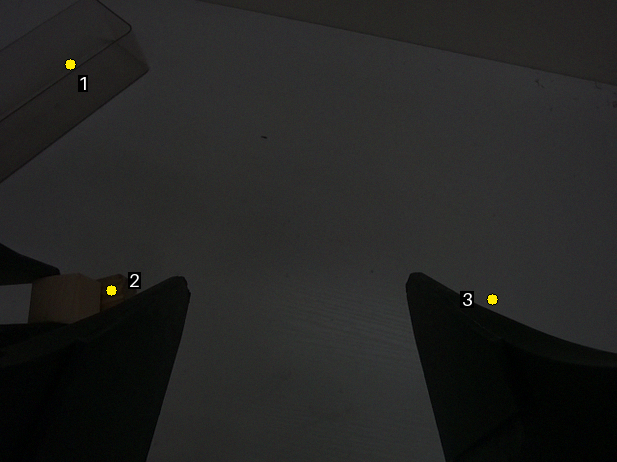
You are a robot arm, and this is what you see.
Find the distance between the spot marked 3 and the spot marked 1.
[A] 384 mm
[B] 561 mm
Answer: [B] 561 mm
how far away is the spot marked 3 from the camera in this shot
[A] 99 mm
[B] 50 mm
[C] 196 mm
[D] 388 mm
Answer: [D] 388 mm
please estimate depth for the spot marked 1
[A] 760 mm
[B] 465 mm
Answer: [B] 465 mm
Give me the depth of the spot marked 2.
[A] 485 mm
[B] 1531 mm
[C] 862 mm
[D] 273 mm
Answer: [D] 273 mm
